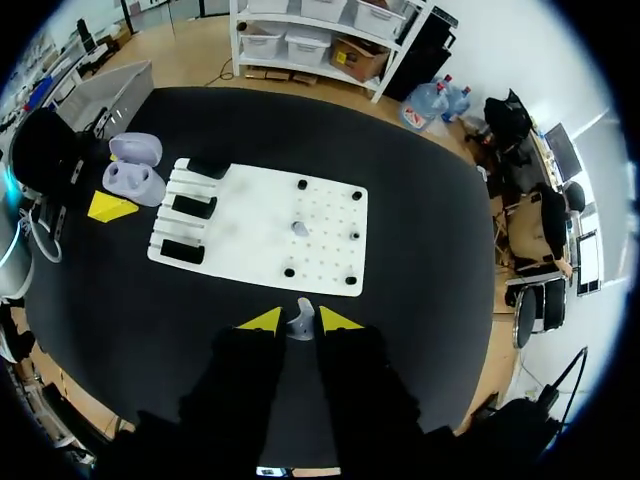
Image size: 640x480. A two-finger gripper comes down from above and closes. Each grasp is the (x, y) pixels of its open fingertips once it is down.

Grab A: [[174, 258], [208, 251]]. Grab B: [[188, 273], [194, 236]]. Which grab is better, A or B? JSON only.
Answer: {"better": "B", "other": "too_narrow"}

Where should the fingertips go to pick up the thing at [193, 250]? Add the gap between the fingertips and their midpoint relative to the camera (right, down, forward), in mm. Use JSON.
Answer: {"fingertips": [[183, 270], [190, 237]], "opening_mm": 43, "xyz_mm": [-151, 26, 234]}

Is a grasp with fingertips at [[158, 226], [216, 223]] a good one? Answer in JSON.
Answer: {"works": false, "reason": "slips"}

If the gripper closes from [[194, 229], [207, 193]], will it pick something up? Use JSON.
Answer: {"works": true}

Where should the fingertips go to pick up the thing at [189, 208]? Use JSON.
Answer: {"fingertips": [[193, 225], [202, 195]]}

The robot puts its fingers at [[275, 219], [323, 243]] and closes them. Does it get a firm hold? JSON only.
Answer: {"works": true}

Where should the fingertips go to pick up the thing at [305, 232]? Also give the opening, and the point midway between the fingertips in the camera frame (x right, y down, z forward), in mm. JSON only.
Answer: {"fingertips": [[284, 232], [313, 230]], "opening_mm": 37, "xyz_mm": [-11, -2, 266]}

